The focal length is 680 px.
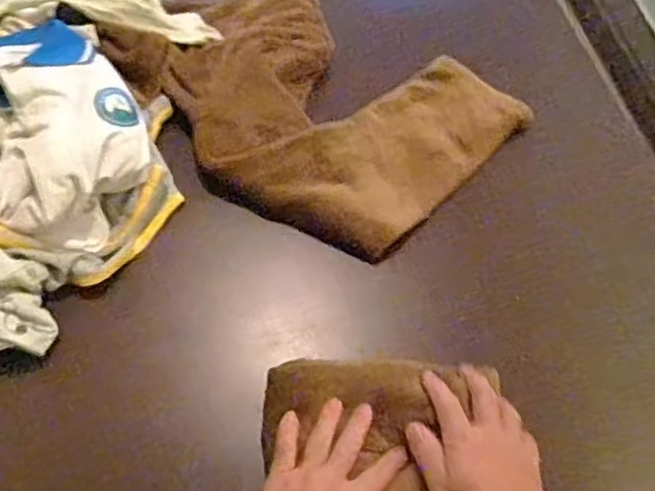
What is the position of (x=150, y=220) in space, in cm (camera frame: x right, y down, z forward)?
(-20.1, -2.8, 75.3)

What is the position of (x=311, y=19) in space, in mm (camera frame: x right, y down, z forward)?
(-21, -297, 884)

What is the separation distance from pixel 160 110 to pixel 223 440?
502mm

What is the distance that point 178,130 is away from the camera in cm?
81.4

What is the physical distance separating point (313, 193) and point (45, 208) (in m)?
0.300

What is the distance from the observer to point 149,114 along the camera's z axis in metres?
0.802

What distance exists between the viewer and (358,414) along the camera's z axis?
64.9 centimetres

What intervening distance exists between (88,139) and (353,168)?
0.300 metres

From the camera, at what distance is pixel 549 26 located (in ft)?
3.583

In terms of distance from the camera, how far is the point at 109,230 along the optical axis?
73.9 cm

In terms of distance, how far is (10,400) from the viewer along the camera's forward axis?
76.3 centimetres

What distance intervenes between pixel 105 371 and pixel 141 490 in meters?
0.158

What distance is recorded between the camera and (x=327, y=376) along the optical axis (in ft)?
2.182

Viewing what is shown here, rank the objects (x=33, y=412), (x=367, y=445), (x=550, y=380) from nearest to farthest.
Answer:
(x=367, y=445) → (x=33, y=412) → (x=550, y=380)

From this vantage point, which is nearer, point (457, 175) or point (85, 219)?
point (85, 219)

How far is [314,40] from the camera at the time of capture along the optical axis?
85.9 centimetres

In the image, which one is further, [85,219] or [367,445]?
[85,219]

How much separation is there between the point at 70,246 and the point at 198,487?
39.5 centimetres

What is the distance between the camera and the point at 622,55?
60.62 inches

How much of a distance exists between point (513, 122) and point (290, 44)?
29.1 cm

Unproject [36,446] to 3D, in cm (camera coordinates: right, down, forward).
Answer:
(-34.1, 23.6, 77.4)

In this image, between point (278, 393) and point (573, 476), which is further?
point (573, 476)

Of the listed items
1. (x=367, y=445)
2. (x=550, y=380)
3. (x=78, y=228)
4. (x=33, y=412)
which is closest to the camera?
(x=367, y=445)
